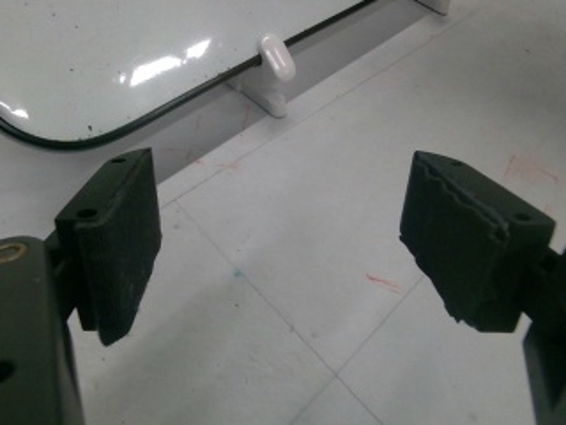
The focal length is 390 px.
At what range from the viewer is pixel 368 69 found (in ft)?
0.76

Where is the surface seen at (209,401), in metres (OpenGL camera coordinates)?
(-0.024, -0.061, -0.122)

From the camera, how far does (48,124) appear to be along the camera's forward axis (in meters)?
0.12

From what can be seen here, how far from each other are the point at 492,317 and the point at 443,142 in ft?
0.47

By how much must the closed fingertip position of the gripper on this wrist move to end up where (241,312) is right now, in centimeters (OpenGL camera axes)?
(-1.3, -4.1, -3.2)

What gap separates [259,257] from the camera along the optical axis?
6.01 inches

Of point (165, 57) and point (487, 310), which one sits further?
point (165, 57)

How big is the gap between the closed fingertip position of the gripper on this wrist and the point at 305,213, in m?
0.06

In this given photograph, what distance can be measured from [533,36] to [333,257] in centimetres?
24.7

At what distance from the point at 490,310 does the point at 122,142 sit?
158 millimetres

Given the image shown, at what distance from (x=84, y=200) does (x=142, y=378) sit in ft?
0.23

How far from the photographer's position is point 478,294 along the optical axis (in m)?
0.08

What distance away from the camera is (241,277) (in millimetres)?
147

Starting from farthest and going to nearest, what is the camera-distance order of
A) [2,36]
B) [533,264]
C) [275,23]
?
[275,23], [2,36], [533,264]

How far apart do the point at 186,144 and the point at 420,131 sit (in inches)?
4.81

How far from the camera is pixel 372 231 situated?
0.553 ft

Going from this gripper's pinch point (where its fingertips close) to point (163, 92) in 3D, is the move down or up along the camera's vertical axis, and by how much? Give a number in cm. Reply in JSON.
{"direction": "up", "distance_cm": 4.2}

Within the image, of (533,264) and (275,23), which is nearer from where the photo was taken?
(533,264)

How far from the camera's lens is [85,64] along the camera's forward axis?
0.423 feet

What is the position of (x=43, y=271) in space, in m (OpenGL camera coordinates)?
(-0.042, -0.011, -0.065)

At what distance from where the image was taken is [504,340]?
15.0 cm

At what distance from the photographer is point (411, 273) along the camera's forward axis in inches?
6.30

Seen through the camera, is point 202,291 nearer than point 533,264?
No

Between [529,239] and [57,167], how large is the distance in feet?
0.56

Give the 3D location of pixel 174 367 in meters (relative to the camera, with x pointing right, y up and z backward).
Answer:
(-0.036, -0.051, -0.125)

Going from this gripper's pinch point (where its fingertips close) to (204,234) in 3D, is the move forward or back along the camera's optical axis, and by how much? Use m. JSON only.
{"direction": "forward", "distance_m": 0.046}

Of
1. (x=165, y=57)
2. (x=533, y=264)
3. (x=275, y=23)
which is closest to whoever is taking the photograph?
(x=533, y=264)
